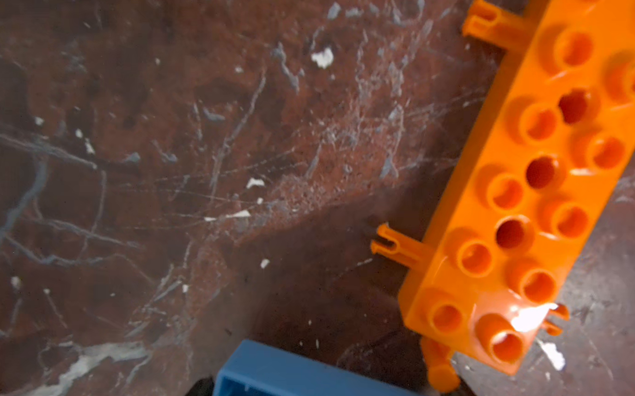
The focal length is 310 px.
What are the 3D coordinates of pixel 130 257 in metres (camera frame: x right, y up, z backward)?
(-0.067, -0.020, -0.113)

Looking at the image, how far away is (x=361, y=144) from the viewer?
0.324ft

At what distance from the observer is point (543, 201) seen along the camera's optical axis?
0.248 ft

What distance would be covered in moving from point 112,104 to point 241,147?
0.047m

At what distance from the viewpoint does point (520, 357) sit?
76mm

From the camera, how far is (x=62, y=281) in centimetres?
11.8

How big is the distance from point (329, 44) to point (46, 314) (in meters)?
0.139

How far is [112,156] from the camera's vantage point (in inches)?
4.39

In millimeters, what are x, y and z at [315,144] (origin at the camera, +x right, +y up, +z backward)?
(0, 16, -101)

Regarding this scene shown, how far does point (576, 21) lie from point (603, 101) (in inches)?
0.72

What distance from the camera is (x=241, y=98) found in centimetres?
10.4

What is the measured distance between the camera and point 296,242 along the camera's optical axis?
104mm

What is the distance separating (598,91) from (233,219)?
105mm

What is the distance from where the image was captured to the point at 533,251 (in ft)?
0.249

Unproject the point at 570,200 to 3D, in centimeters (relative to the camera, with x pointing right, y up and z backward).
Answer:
(6.2, -0.1, -7.4)

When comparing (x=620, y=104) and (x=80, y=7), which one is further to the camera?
(x=80, y=7)

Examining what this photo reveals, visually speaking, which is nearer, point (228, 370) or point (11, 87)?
point (228, 370)

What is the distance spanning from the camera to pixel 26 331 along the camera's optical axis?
122 millimetres

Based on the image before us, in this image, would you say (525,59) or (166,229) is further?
(166,229)

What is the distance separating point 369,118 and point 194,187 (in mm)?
62
